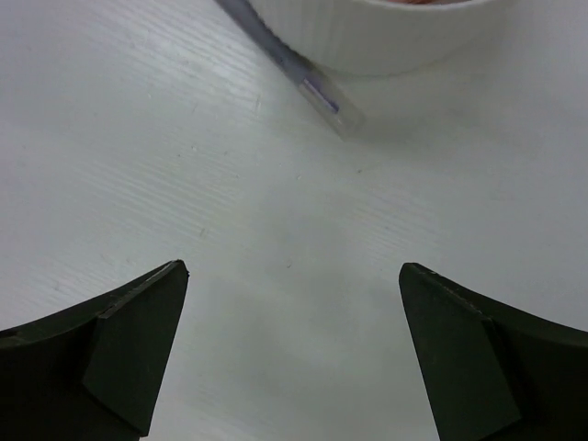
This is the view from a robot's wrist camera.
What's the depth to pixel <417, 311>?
Approximately 127 millimetres.
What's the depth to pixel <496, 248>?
Approximately 217 millimetres.
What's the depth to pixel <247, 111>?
Approximately 210 millimetres.
